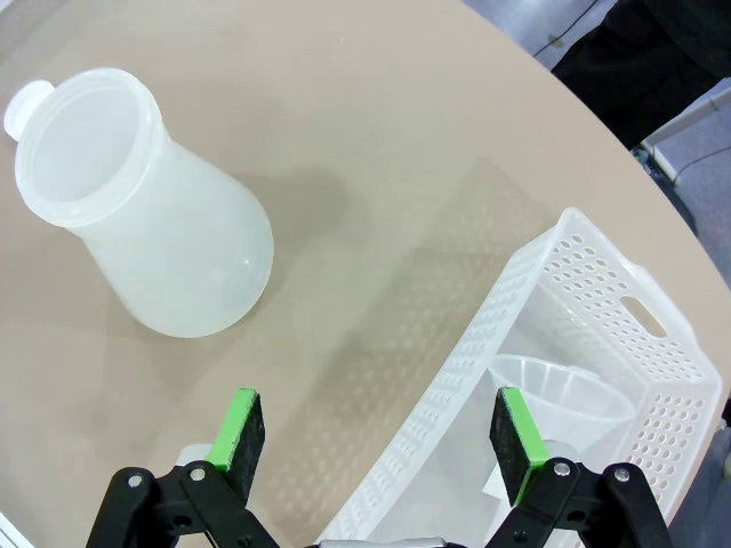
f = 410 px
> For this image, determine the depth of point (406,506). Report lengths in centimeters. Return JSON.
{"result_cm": 25.4}
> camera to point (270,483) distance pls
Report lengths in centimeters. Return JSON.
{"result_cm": 24.1}
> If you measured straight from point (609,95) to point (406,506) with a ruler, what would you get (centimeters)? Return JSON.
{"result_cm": 84.0}
